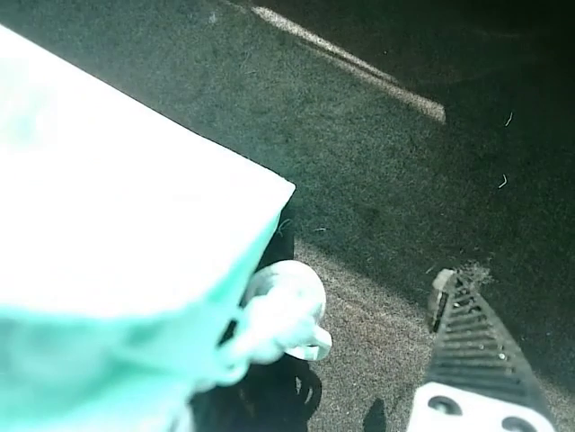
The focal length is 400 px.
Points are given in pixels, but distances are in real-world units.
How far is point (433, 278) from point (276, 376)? About 10.1 centimeters.
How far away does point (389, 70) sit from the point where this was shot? Maybe 24.6 centimeters.
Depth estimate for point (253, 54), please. The camera is 24.4 centimeters from point (253, 54).
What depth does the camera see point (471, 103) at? 24.5 centimeters, roughly.
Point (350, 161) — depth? The depth is 23.5 centimeters.
